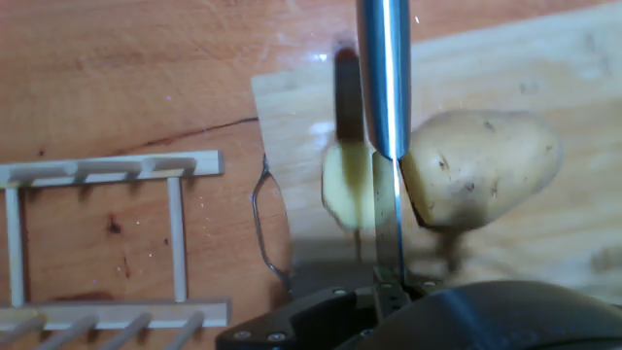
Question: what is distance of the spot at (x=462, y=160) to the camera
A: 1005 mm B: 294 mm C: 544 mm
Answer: B

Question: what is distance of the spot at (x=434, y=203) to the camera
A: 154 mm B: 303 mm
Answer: B

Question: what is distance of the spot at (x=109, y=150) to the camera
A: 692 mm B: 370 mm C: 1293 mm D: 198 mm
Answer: B

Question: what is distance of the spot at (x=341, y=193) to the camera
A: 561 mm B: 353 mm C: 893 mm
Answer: B

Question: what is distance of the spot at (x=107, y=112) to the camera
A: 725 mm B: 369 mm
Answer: B

